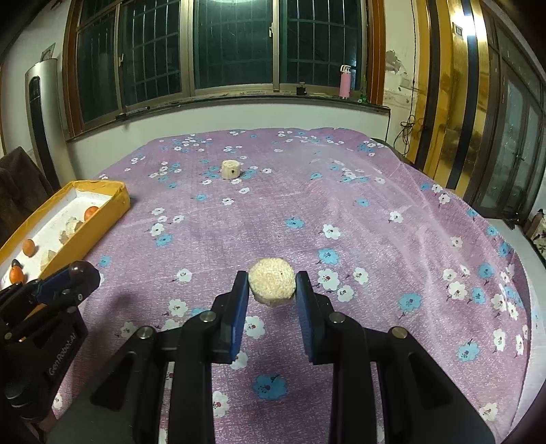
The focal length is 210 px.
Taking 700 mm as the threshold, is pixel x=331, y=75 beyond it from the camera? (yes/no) yes
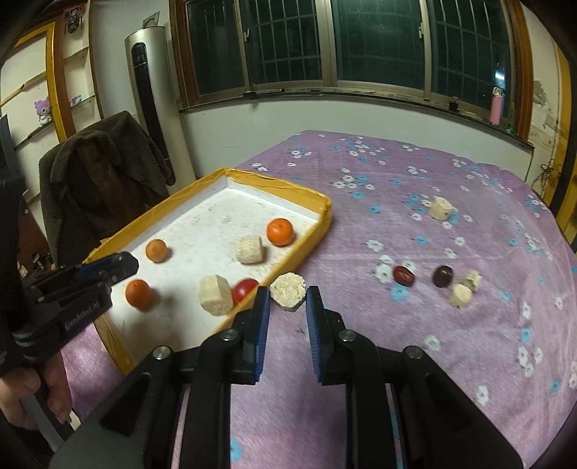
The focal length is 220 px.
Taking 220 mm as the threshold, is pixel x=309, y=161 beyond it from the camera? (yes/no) yes
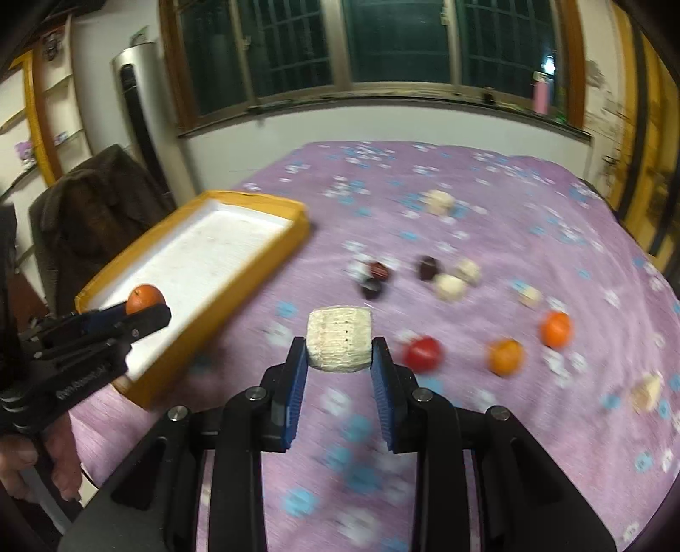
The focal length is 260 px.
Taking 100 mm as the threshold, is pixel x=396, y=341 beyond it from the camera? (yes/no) yes
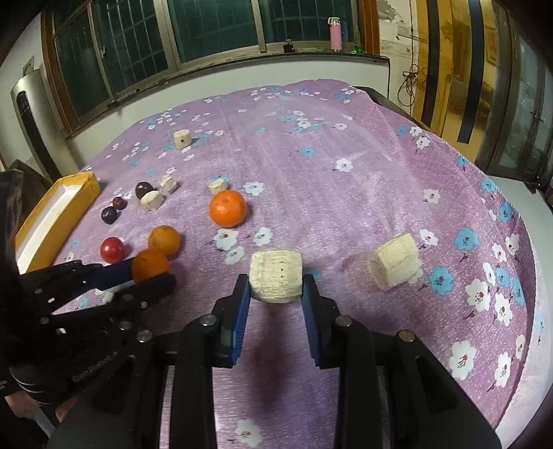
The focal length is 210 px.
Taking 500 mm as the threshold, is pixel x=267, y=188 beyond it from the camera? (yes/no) no
